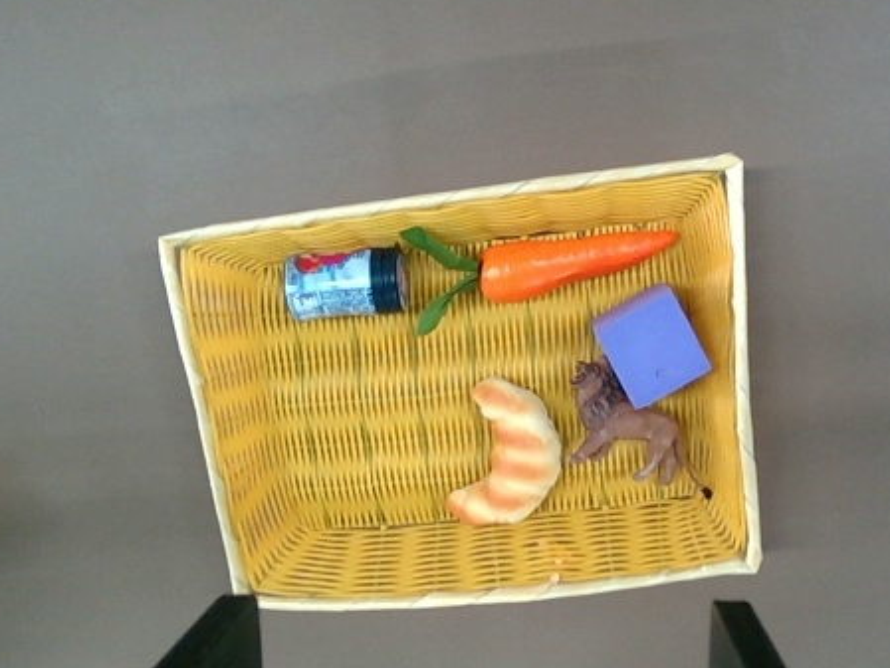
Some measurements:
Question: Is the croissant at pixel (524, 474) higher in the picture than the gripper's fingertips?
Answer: yes

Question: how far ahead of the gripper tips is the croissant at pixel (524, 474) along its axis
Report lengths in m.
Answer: approx. 0.39 meters

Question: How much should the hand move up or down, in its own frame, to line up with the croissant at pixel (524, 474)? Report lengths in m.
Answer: 0.09 meters down

